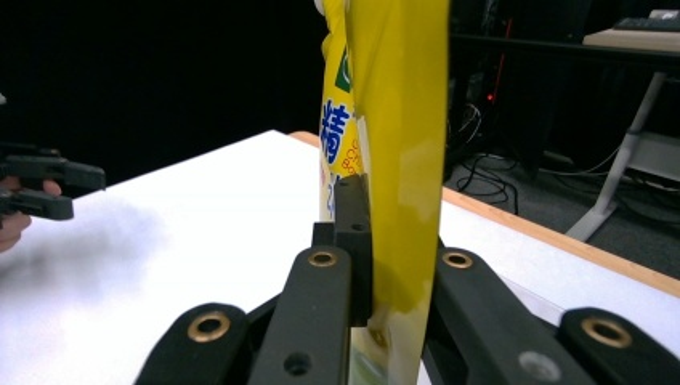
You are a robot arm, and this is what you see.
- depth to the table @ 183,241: 43 cm
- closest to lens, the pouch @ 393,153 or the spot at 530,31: the pouch @ 393,153
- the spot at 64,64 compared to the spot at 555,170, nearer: the spot at 64,64
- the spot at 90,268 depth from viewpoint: 40 cm
